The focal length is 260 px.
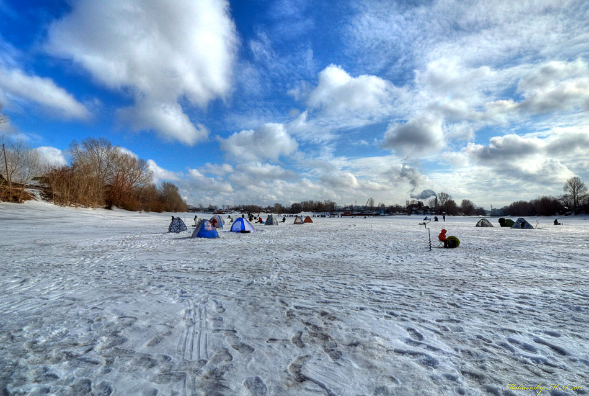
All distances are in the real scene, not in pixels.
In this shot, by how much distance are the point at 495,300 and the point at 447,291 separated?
0.84m

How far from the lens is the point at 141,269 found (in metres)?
7.85

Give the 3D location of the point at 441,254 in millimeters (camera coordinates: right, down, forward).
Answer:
(6288, 2396, 11047)

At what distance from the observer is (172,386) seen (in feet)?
8.26

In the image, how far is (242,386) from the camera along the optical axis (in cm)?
253

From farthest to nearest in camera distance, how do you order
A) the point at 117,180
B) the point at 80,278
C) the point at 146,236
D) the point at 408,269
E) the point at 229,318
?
the point at 117,180 > the point at 146,236 > the point at 408,269 > the point at 80,278 > the point at 229,318

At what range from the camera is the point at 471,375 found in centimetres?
269

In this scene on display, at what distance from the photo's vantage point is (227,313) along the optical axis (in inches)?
174

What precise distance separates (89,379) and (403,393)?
3119mm

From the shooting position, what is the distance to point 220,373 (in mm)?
2732

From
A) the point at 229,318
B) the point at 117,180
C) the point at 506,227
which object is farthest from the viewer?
the point at 117,180

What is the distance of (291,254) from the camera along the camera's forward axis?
10984 millimetres

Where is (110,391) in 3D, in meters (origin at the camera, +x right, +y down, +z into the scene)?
(-1.76, 1.85, 2.47)

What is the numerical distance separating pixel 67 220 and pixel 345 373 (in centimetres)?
3747

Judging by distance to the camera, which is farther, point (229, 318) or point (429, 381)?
point (229, 318)

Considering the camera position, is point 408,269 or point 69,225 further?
point 69,225

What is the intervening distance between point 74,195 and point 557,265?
58.2 m

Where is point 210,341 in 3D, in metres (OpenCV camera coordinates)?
(-1.10, 1.89, 3.40)

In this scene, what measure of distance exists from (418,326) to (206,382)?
9.98ft

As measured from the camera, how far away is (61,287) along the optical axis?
5.84 meters

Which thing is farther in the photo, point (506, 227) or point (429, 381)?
point (506, 227)

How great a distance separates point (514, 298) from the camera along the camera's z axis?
5.17 metres

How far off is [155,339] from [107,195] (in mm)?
65297
